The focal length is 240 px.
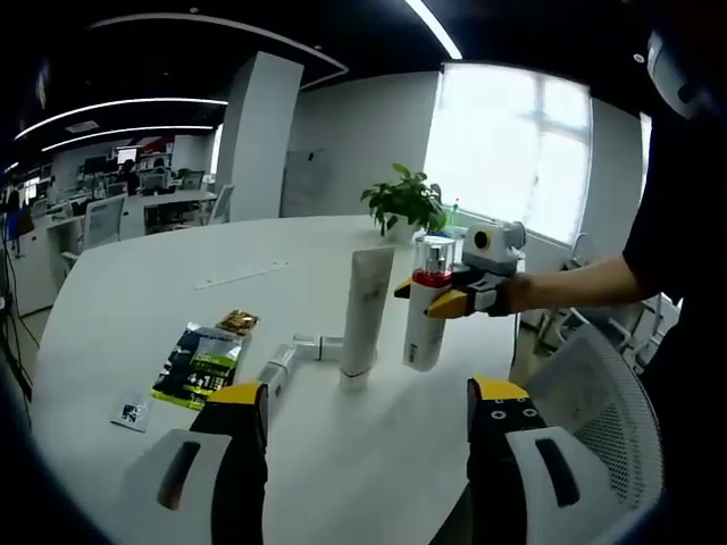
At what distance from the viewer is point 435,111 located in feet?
7.214

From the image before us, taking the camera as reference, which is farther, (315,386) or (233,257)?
(233,257)

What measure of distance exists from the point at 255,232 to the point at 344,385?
32.16 inches

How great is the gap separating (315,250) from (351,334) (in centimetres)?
58.7

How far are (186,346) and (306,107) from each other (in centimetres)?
413.4

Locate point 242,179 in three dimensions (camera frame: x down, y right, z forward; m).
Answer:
(-1.115, -1.519, 2.471)

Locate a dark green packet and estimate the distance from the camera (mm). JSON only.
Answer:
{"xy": [200, 365], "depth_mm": 252}

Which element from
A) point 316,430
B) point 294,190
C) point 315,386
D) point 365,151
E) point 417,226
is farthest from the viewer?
point 294,190

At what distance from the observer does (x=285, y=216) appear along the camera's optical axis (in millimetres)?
3788

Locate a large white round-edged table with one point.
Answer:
(136, 296)

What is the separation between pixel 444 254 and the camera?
0.818ft

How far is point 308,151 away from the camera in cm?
328.2

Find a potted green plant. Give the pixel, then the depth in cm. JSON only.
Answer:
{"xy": [404, 204], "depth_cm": 100.2}

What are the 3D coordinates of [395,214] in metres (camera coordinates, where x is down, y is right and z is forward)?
(-0.255, 0.122, 1.030)

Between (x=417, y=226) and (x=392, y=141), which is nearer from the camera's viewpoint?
(x=417, y=226)

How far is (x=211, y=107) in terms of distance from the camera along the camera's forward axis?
12.085 ft

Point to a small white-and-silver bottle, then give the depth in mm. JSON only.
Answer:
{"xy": [318, 345], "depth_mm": 323}

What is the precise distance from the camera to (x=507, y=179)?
1.977 m

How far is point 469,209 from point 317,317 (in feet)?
7.545

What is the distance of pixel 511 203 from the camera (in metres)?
2.005

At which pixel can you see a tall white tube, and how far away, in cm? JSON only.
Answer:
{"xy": [366, 313], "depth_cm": 24.2}

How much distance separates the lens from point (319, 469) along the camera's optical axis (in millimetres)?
174

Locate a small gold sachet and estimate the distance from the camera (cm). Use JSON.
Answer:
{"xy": [237, 323], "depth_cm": 36.2}
